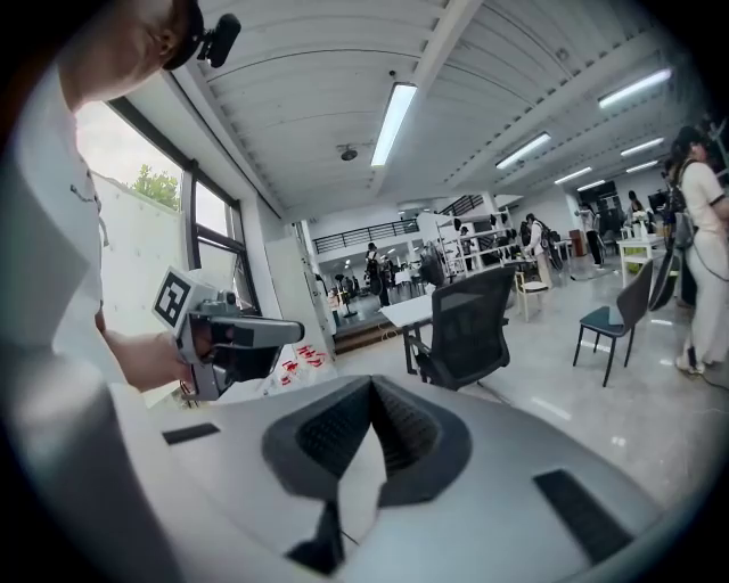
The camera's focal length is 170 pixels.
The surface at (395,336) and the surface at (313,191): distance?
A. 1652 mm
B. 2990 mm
B.

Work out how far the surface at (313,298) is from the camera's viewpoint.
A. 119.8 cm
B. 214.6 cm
B.

